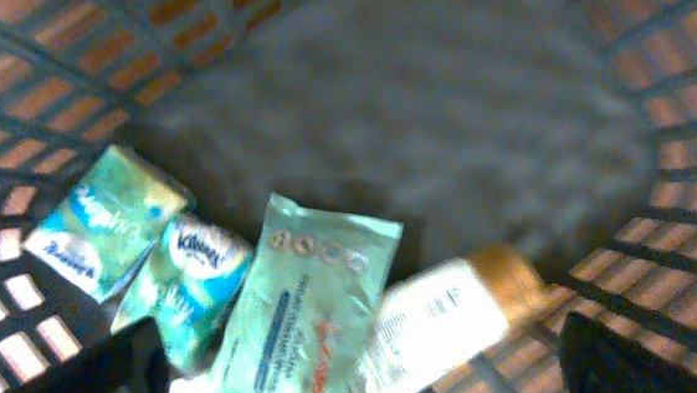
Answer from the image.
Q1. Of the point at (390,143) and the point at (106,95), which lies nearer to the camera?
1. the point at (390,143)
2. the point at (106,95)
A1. 2

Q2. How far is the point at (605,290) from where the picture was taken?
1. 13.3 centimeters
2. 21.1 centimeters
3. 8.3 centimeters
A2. 2

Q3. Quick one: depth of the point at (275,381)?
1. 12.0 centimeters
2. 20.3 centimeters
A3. 2

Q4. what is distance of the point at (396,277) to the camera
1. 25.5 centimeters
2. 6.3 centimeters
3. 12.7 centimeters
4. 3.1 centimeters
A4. 1

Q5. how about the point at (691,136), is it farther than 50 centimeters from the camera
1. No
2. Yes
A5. 1

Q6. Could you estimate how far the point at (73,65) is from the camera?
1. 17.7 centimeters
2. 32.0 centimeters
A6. 1

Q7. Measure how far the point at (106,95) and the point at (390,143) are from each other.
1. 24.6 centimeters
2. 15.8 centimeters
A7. 2

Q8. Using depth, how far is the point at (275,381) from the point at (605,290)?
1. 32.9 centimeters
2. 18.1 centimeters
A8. 2

